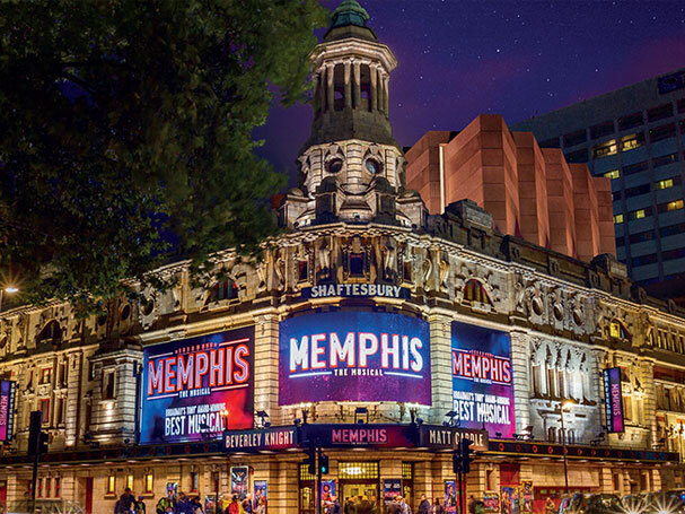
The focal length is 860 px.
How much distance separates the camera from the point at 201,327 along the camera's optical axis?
1919 inches

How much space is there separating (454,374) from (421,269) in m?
5.88

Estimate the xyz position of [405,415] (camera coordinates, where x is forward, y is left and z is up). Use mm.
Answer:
(42357, -3131, -7826)

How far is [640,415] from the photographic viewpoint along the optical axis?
195 ft

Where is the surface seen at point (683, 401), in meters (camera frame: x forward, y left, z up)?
(66.78, -26.77, -11.35)

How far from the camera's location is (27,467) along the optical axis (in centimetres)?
5748

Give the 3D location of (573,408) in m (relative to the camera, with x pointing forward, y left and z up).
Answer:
(53.28, -14.47, -9.46)

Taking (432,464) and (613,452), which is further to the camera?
(613,452)

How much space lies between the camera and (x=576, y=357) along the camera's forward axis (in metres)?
54.6

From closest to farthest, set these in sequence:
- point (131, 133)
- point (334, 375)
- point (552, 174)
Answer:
point (131, 133) → point (334, 375) → point (552, 174)

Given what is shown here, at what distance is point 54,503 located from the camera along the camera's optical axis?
2963cm

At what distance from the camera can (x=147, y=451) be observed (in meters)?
47.8

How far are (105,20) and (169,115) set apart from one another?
2.25m

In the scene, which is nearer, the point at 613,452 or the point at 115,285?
the point at 115,285

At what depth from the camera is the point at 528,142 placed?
70549 millimetres

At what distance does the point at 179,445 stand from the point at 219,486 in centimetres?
302

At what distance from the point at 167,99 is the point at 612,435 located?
153 ft

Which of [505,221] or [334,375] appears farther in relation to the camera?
[505,221]

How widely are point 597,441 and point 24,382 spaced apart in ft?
128

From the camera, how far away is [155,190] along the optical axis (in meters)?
18.5

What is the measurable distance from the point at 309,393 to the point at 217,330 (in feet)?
26.7

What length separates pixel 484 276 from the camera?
160ft

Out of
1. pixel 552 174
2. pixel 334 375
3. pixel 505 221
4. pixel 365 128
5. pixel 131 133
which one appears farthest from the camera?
pixel 552 174
